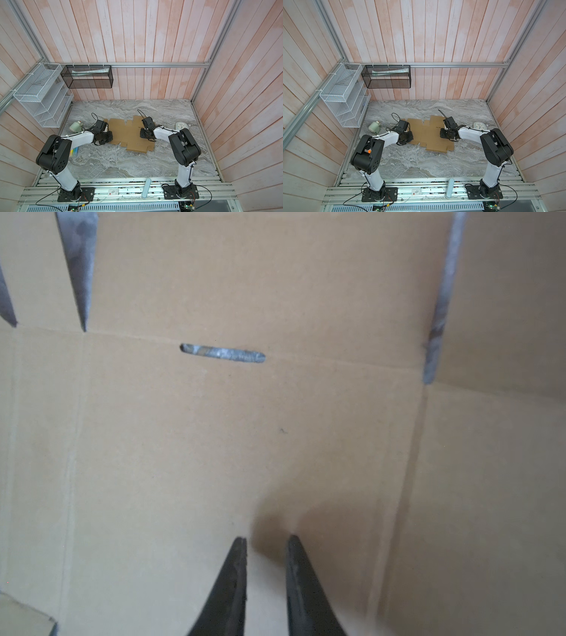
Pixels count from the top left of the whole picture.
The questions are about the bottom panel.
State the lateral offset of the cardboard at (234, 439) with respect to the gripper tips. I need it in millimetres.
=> About 12 millimetres to the left, I think.
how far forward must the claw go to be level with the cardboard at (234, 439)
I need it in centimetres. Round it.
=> Close to 3 centimetres.
